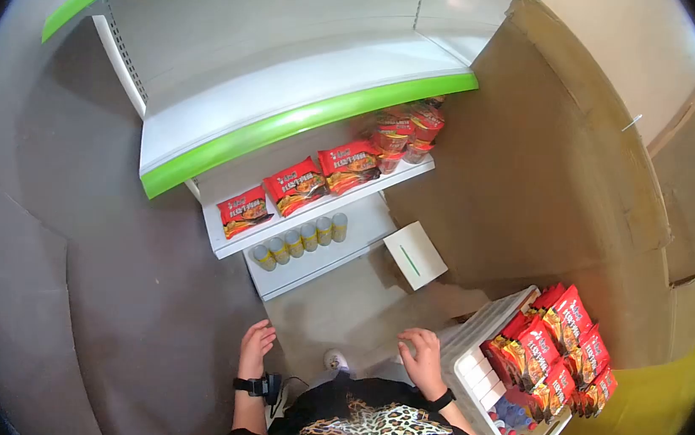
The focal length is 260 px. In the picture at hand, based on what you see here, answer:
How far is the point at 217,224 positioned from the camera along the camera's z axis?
783mm

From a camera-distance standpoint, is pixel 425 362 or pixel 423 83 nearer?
pixel 425 362

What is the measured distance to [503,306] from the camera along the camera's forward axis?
739 mm

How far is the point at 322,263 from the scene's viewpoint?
1434 millimetres

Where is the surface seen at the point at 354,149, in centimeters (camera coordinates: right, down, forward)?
(2.4, -21.9, 81.9)

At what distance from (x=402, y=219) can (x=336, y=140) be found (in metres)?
0.666

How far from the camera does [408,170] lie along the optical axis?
3.085 ft

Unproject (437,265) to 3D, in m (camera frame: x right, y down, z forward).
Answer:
(0.426, 0.226, 1.167)

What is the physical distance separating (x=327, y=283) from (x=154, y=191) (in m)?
1.103

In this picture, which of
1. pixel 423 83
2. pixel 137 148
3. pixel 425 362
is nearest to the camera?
pixel 425 362

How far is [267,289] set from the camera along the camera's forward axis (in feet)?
4.104

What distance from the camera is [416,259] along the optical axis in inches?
46.67

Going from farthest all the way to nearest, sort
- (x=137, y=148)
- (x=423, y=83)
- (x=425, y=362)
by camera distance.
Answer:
(x=423, y=83) → (x=137, y=148) → (x=425, y=362)

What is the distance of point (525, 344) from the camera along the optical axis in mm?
476

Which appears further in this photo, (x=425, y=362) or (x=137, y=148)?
(x=137, y=148)

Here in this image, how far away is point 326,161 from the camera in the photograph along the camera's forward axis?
815 millimetres

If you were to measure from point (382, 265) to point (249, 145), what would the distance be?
1138mm

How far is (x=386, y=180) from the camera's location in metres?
0.911

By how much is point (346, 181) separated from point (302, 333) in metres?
0.891

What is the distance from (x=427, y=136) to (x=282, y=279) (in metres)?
0.975

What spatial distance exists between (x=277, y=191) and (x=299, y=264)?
0.656 m

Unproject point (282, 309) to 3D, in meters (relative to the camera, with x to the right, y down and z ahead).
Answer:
(-0.357, 0.502, 1.333)
